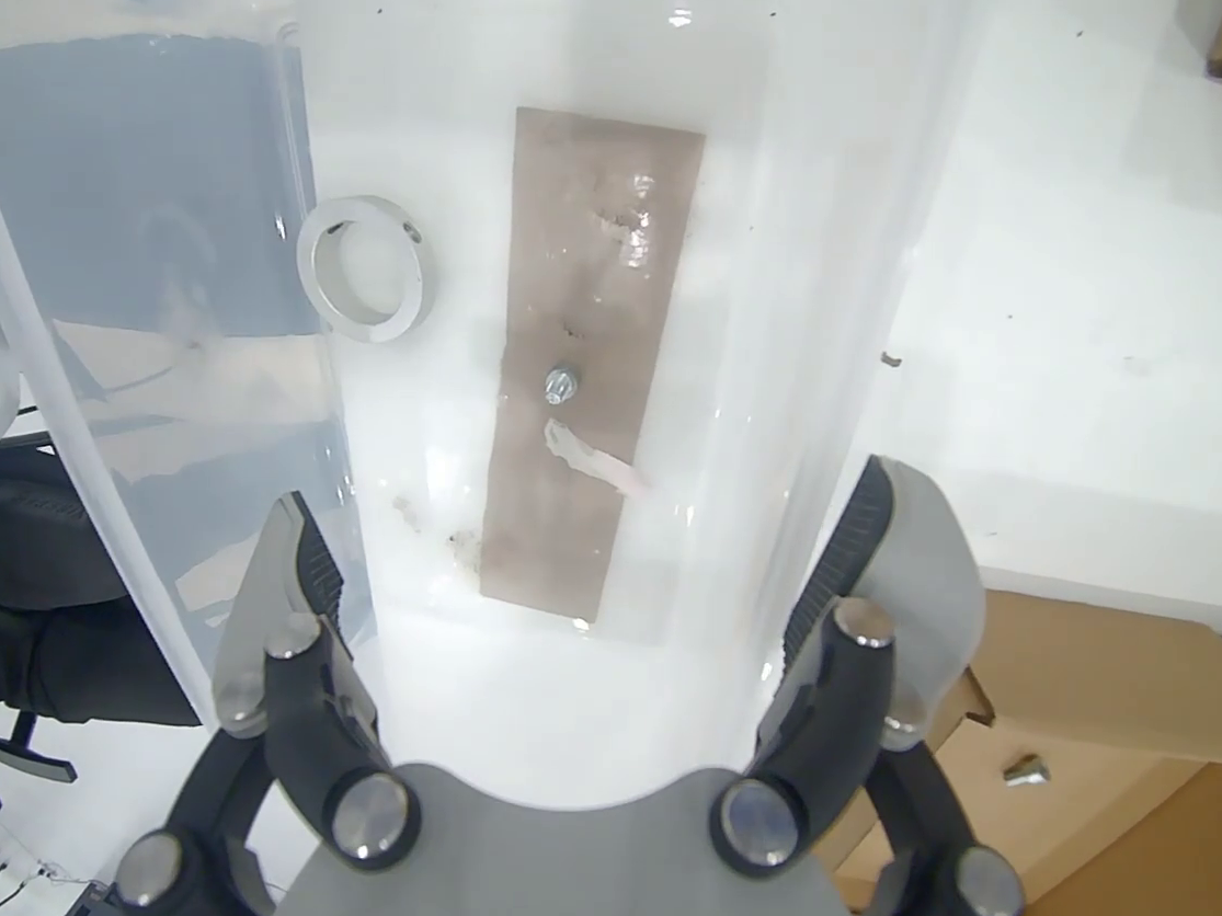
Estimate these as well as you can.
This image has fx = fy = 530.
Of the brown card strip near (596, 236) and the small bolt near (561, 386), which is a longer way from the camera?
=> I think the small bolt.
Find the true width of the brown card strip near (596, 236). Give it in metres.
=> It's about 0.058 m across.
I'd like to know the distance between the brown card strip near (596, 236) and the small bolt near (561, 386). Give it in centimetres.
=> approx 5.6 cm
